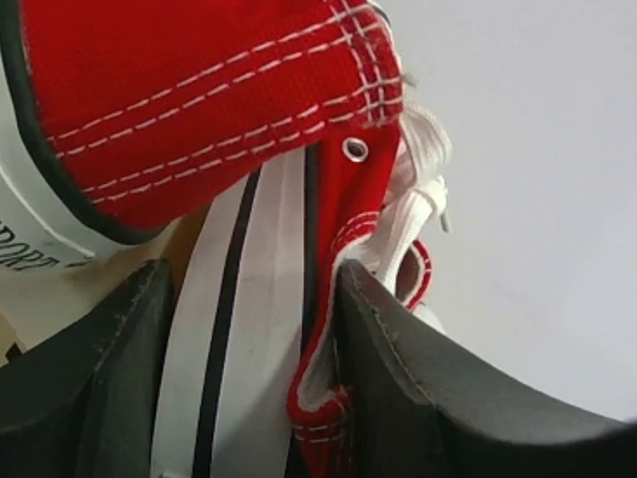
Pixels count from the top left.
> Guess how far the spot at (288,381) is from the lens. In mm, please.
roughly 122mm
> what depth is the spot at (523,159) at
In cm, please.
roughly 39.6cm
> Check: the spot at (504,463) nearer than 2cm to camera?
no
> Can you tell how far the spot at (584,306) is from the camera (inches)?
roughly 17.2in
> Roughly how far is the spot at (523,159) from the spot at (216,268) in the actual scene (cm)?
roughly 30.4cm
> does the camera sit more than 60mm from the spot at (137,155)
yes
